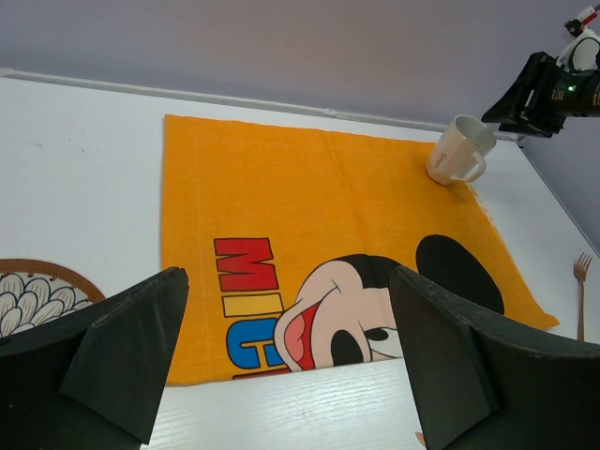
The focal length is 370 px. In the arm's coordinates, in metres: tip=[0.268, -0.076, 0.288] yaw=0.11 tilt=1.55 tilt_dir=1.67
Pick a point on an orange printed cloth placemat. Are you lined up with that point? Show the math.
Orange printed cloth placemat: pixel (291, 224)
Where the gripper would land if it went straight down: (216, 412)
Offset right in the image ≈ 0.071 m
Offset up in the image ≈ 0.248 m
Image right, in the arm's axes = (cos(yaw), sin(yaw)) = (cos(0.11), sin(0.11)) = (0.994, 0.110)
Image up, in the arm's axes = (-sin(yaw), cos(yaw)) = (-0.110, 0.994)
Move = offset right × image right + offset up × image up = 0.071 × (0.994, 0.110) + 0.248 × (-0.110, 0.994) = (0.043, 0.254) m
Goal = tip + move = (0.268, -0.076) + (0.043, 0.254) = (0.311, 0.178) m
Distance to move = √(0.043² + 0.254²) = 0.258 m
Lined up (within 0.02 m)? 0.258 ≥ 0.02, so no
